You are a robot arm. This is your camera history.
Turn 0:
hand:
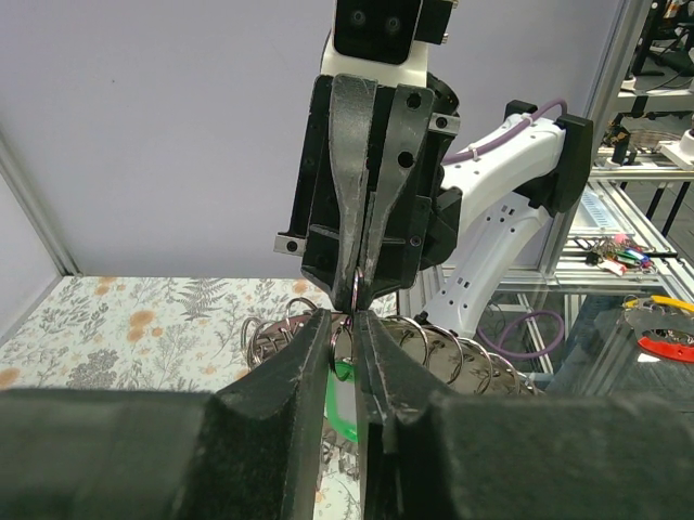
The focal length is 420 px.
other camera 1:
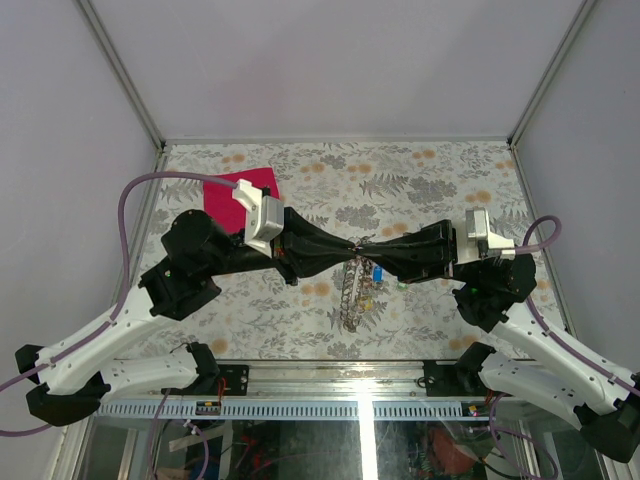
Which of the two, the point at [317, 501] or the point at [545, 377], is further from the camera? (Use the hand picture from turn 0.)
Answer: That's the point at [545, 377].
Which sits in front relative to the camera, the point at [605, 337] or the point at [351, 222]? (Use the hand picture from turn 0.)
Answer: The point at [351, 222] is closer to the camera.
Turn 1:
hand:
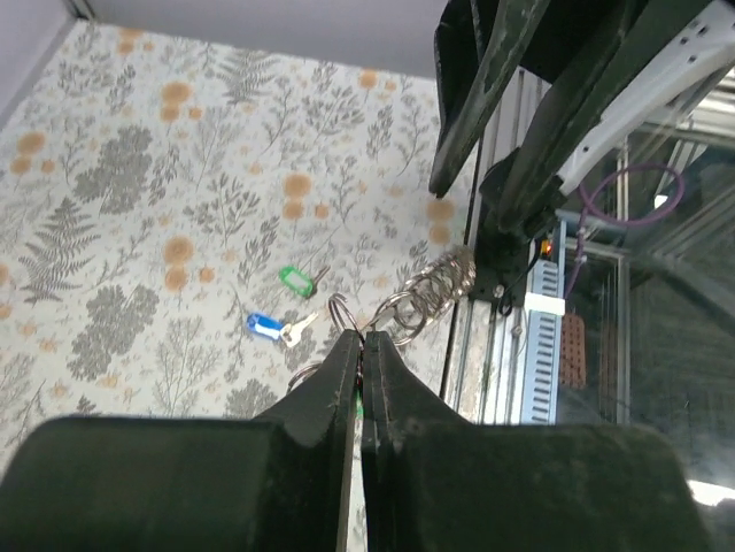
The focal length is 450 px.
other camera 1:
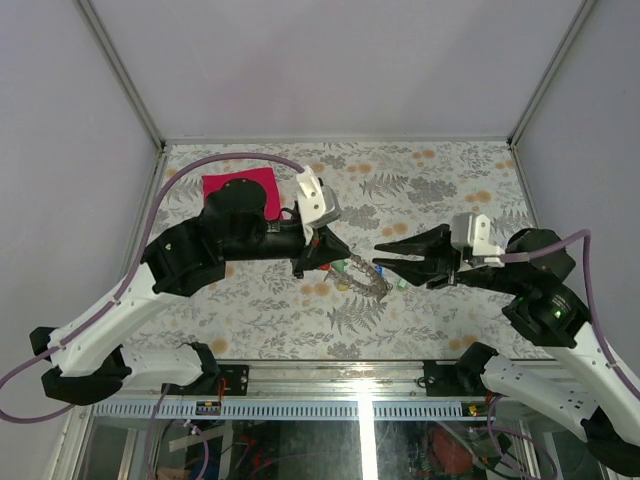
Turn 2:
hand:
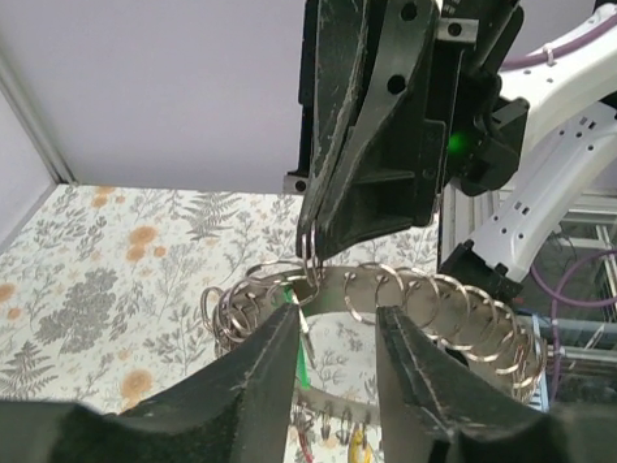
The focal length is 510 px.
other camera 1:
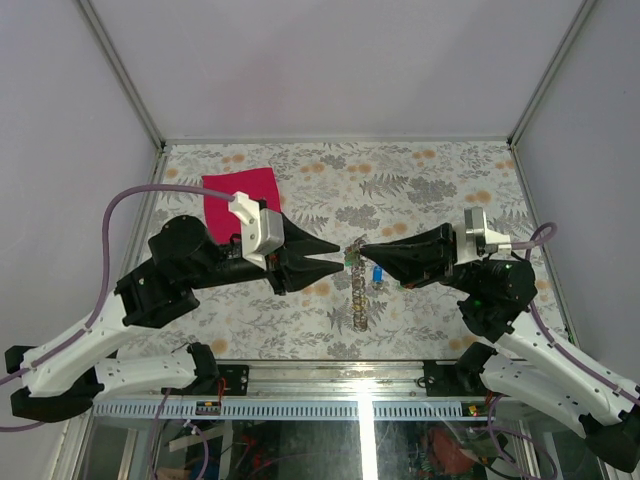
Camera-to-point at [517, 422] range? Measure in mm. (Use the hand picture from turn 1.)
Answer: Approximately 535 mm.
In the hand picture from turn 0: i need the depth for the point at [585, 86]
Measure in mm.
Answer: 640 mm, roughly.
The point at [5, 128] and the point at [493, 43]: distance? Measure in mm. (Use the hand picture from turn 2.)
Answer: The distance is about 872 mm.
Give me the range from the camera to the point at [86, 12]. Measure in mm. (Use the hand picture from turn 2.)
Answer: Looks like 782 mm.
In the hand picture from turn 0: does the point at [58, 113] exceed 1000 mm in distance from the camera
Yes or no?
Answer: no
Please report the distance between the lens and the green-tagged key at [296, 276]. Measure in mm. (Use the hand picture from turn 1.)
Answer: 570 mm.
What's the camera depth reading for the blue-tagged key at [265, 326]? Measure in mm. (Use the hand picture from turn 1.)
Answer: 537 mm, roughly.
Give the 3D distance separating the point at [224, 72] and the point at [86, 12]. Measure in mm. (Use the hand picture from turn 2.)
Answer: roughly 215 mm
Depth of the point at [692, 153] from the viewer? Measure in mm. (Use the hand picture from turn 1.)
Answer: Somewhere near 681 mm.
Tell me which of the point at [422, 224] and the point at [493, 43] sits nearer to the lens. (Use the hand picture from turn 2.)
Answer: Looks like the point at [422, 224].
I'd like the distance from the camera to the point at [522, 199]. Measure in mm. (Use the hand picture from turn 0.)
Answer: Depth: 509 mm.
